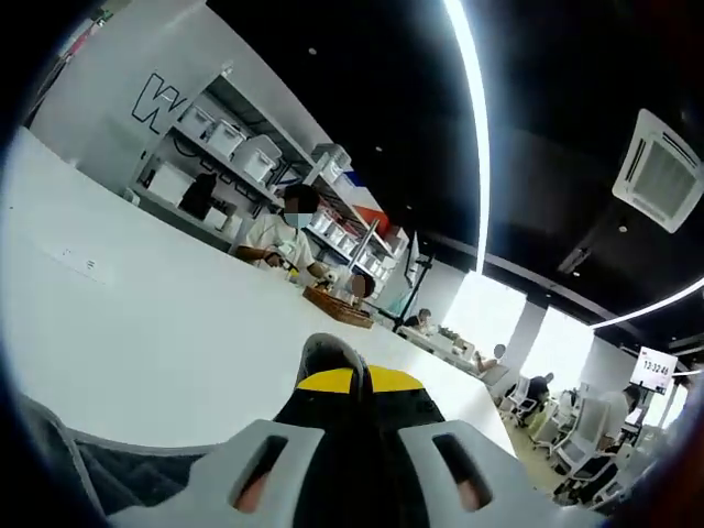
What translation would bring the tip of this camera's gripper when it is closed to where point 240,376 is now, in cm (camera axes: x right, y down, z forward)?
(-13.3, 8.2, 10.2)

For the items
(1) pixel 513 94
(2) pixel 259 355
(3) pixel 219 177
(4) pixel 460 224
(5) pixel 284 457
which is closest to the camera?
(5) pixel 284 457

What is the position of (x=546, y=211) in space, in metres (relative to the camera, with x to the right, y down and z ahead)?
(2.654, -0.728, 2.380)

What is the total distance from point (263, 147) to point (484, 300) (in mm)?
5457

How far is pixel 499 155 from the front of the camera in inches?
84.56

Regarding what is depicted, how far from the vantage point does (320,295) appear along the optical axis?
41.55 inches

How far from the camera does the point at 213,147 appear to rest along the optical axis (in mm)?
1447

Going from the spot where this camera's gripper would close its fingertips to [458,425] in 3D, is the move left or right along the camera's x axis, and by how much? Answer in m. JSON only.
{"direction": "right", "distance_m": 0.035}

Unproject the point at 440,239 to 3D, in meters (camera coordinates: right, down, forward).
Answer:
(1.900, -0.555, 4.976)

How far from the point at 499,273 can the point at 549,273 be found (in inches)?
53.58

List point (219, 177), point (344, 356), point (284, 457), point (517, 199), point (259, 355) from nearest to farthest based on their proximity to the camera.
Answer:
point (284, 457) < point (344, 356) < point (259, 355) < point (219, 177) < point (517, 199)

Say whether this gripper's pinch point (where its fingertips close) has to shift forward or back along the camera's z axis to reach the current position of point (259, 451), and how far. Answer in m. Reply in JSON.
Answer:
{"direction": "back", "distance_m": 0.078}

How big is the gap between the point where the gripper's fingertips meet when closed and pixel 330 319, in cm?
79.0

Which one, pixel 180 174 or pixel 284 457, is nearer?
pixel 284 457

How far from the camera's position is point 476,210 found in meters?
3.294

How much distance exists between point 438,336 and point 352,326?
242.6cm

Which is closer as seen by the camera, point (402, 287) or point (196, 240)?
point (196, 240)

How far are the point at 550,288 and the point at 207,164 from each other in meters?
6.428

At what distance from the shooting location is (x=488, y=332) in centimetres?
471.2

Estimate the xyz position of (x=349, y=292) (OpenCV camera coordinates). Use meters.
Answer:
(-0.064, 0.268, 2.218)

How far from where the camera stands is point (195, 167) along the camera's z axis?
183.5 centimetres

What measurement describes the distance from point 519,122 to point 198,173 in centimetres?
332.8

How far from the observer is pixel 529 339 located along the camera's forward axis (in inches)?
166.78

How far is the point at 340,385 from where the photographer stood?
88mm

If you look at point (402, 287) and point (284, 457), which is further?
point (402, 287)

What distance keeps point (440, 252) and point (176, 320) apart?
578.2 cm

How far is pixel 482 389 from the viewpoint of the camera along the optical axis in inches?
37.94
